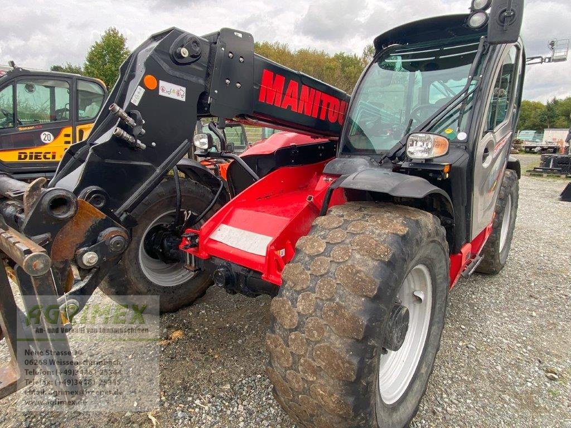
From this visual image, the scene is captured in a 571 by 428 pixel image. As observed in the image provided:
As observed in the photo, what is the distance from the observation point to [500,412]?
231cm

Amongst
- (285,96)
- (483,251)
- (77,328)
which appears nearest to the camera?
(285,96)

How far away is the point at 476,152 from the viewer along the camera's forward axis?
8.28 ft

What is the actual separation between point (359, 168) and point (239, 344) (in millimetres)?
1645

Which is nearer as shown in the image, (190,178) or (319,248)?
(319,248)

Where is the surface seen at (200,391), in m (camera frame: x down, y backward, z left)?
(1.16, -2.38, 0.56)

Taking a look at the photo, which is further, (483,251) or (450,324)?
(483,251)

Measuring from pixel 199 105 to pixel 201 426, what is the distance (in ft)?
6.39

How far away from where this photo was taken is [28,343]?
174 cm

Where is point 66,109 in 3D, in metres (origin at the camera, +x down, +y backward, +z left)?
(-2.25, -7.86, 4.71)

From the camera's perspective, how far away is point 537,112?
62594 millimetres

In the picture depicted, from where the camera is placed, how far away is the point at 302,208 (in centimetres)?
237

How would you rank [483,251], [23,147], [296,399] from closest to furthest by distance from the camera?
[296,399] < [483,251] < [23,147]

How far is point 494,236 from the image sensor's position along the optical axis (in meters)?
4.14

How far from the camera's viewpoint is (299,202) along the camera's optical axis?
269cm

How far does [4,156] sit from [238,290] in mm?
7417

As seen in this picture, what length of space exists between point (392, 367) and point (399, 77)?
214 cm

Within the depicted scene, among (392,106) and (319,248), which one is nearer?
(319,248)

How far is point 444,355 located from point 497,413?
0.58m

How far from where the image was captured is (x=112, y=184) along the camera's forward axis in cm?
205

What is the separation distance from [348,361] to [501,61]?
8.00 ft

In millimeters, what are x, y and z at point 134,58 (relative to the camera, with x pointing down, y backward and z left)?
(-934, -2186, 907)

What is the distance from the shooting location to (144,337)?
9.66ft
